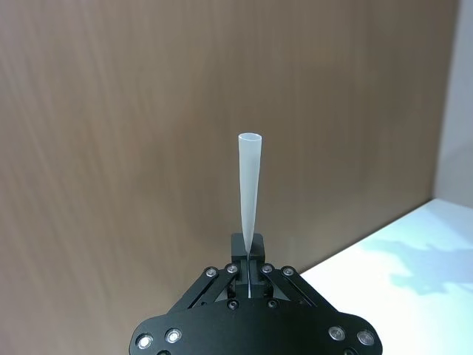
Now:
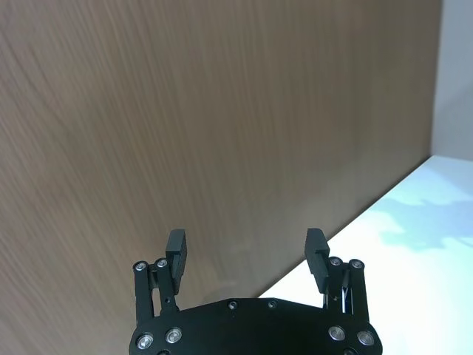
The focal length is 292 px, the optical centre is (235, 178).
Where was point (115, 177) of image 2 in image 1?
[179, 179]
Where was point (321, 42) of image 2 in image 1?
[340, 98]
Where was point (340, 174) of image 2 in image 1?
[346, 203]
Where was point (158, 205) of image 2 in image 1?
[204, 204]
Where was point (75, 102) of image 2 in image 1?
[164, 126]
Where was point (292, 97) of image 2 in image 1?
[312, 137]
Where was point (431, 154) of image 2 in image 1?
[434, 197]
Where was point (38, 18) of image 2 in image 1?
[155, 74]
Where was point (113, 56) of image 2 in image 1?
[193, 99]
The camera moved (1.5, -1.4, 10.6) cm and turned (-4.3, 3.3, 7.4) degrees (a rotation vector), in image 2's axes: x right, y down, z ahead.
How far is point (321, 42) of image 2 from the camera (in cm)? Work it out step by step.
In image 1: (340, 98)
Lens distortion: small
Without the rotation = (340, 98) rotated by (4.3, -3.3, -7.4) degrees = (311, 64)
Disparity in y = 64 - 42 = 22 px
Pixels from centre = 64 - 178 = -114 px
Depth = (focal length × move down - pixels from centre × move ahead) / disparity = (292 × (-1.4) - (-114) × 10.6) / 22 = (-408.8 - (-1208.4)) / 22 = 799.6 / 22 = 36.3 cm
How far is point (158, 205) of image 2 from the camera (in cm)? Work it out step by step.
In image 1: (204, 204)
Lens distortion: small
Without the rotation = (204, 204) rotated by (4.3, -3.3, -7.4) degrees = (189, 187)
Disparity in x = 189 - 158 = 31 px
Pixels from centre = 189 - 235 = -46 px
Depth = (focal length × move right - pixels from centre × move ahead) / disparity = (292 × 1.5 - (-46) × 10.6) / 31 = (438 - (-487.6)) / 31 = 925.6 / 31 = 29.9 cm
